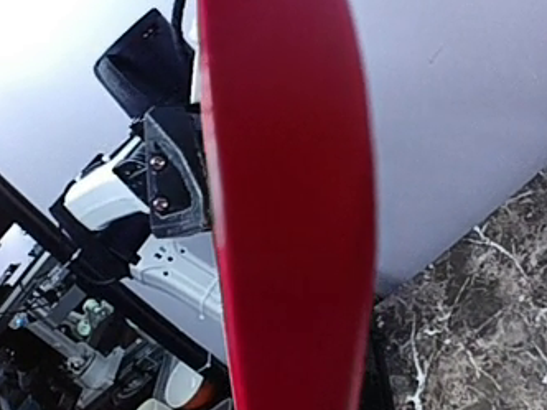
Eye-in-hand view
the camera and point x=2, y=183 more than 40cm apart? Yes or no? yes
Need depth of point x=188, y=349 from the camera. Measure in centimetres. 90.5cm
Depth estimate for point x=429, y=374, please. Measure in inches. 24.6in
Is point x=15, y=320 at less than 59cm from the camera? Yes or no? no
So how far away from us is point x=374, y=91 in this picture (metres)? 0.740m
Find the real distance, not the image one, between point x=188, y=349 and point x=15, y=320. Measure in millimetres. 377mm
